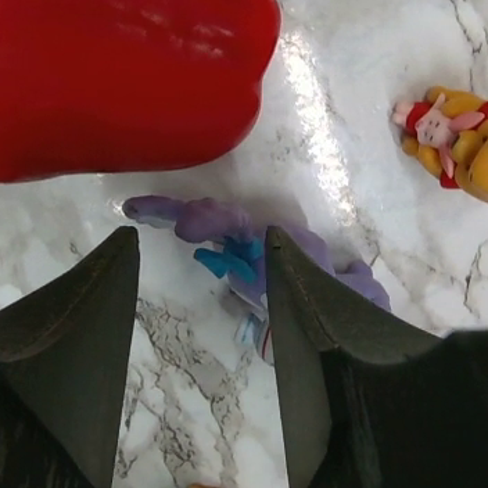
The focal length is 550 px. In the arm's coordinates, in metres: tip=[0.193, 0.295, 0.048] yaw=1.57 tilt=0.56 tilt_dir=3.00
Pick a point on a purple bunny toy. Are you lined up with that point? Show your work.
Purple bunny toy: at (205, 219)
Going straight down, the gripper lands at: (198, 223)
Offset right in the image: about 0.002 m
Offset up in the image: about 0.001 m
Image right, in the arm's axes = (cos(yaw), sin(yaw)) = (cos(1.57), sin(1.57)) = (0.001, 1.000)
Image up, in the arm's axes = (-sin(yaw), cos(yaw)) = (-1.000, 0.001)
Move = offset right * image right + offset up * image up = 0.002 * (0.001, 1.000) + 0.001 * (-1.000, 0.001) = (-0.001, 0.002) m
New position = tip + move = (0.193, 0.295) + (-0.001, 0.002) = (0.192, 0.297) m
Length of the move = sqrt((-0.001)^2 + 0.002^2) = 0.002 m
Lined up (within 0.02 m)? 0.002 < 0.02, so yes
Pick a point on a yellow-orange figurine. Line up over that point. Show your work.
Yellow-orange figurine: at (460, 135)
Going straight down, the gripper lands at: (198, 223)
Offset right in the image: about 0.073 m
Offset up in the image: about 0.025 m
Image right, in the arm's axes = (cos(yaw), sin(yaw)) = (cos(1.57), sin(1.57)) = (0.001, 1.000)
Image up, in the arm's axes = (-sin(yaw), cos(yaw)) = (-1.000, 0.001)
Move = offset right * image right + offset up * image up = 0.073 * (0.001, 1.000) + 0.025 * (-1.000, 0.001) = (-0.025, 0.073) m
New position = tip + move = (0.193, 0.295) + (-0.025, 0.073) = (0.168, 0.368) m
Length of the move = sqrt((-0.025)^2 + 0.073^2) = 0.077 m
Already lined up (within 0.02 m)? 0.077 >= 0.02, so no
